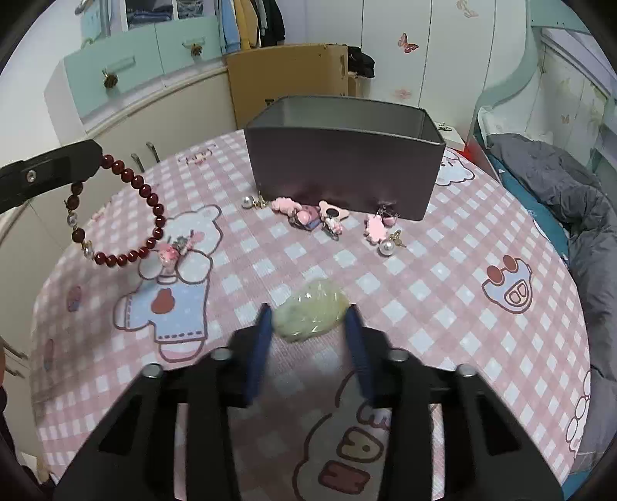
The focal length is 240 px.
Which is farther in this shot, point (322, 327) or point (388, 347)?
point (322, 327)

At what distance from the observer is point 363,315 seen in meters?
0.130

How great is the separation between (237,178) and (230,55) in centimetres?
86.6

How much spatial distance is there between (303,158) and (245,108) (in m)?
0.923

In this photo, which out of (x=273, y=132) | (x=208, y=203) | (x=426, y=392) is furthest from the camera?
(x=208, y=203)

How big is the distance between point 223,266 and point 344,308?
0.086m

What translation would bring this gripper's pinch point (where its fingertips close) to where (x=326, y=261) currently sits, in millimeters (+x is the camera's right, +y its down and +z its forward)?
(11, -30, 27)

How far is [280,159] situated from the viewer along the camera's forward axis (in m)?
0.165

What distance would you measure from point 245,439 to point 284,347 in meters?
0.056

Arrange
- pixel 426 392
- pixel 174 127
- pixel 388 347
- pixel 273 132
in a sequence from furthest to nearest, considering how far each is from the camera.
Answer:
pixel 174 127, pixel 273 132, pixel 388 347, pixel 426 392

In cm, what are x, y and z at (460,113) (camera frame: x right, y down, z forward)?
(95.1, -86.0, 107.5)

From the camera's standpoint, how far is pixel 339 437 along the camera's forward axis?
0.286 ft

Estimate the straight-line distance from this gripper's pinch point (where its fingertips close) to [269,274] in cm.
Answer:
4.0

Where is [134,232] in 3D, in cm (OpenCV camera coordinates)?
(-16.8, -1.8, 18.5)

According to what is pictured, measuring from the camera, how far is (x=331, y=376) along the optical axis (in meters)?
0.109

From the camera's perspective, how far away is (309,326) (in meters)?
0.122

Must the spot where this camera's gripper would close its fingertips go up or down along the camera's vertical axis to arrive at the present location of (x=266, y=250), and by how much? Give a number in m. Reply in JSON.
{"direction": "up", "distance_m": 0.037}

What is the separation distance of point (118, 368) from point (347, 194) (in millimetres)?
208

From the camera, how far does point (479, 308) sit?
0.124 m

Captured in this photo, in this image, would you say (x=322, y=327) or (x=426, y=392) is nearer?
(x=426, y=392)

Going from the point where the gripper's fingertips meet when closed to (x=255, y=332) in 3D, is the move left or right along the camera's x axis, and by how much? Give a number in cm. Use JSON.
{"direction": "left", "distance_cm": 2.3}

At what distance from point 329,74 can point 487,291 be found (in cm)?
84.7

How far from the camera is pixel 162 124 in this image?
59.5 centimetres

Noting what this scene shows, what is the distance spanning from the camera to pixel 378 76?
43.82 inches

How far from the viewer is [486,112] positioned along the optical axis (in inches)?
36.70

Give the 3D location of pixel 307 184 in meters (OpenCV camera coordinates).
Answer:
(-0.001, -0.051, 0.178)

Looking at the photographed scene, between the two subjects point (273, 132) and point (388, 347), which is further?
point (273, 132)
